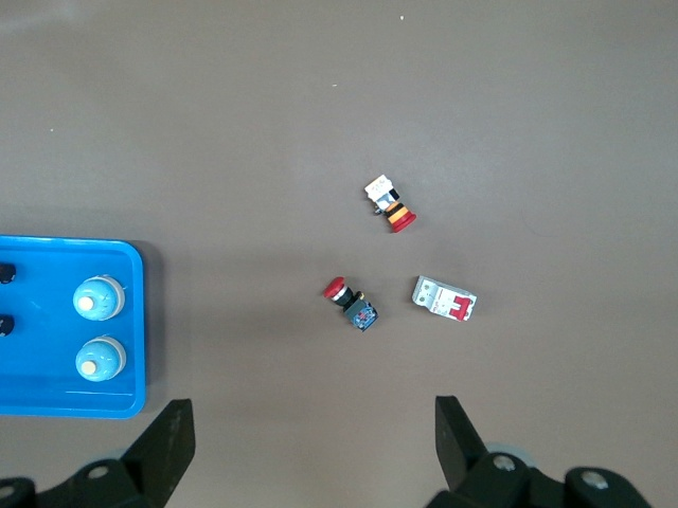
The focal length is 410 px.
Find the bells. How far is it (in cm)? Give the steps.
Pixel: (99, 298)
Endpoints: (99, 275), (99, 321)
Span in pixels = 321 - 275 = 46 px
True span ~ 6.4 cm
Depth = focal length * true span / span in pixels = 410 * 6.4 / 46 = 57.0 cm
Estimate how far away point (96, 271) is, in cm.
59.7
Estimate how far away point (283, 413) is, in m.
0.623
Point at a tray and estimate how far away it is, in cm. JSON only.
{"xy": [64, 401], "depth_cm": 61.1}
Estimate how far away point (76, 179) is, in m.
0.584
